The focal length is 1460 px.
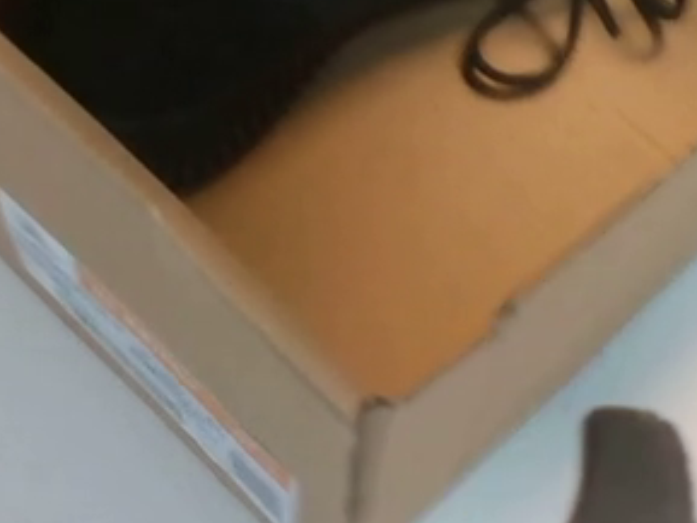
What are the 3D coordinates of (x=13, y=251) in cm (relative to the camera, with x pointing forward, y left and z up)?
(40.8, 9.0, 0.3)

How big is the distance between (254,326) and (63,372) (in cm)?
14.1

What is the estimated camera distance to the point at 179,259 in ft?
0.974

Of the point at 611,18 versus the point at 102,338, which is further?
the point at 611,18

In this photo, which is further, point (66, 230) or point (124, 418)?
point (124, 418)

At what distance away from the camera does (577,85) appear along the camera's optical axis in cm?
45.9

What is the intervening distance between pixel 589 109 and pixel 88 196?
193 mm

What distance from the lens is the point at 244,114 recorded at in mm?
430

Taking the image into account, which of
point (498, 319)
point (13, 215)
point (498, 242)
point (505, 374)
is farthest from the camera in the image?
point (498, 242)

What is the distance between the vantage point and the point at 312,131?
44.8 centimetres

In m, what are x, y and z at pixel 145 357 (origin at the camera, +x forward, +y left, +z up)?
(0.367, 0.049, -0.024)

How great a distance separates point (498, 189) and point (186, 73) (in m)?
0.100

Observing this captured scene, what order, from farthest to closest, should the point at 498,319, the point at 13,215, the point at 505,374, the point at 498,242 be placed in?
the point at 498,242
the point at 13,215
the point at 505,374
the point at 498,319

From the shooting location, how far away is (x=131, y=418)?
40.5cm

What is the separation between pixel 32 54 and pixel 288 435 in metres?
0.151

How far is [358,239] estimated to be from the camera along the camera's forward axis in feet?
1.412

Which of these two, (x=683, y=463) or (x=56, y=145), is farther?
(x=683, y=463)

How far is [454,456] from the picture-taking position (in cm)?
35.8

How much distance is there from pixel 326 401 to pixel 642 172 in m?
0.199

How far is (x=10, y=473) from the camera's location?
0.398m

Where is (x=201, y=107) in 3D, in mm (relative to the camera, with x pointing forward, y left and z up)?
(417, 41, 44)

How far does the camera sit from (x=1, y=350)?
414 mm

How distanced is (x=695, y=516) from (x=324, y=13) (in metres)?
0.175
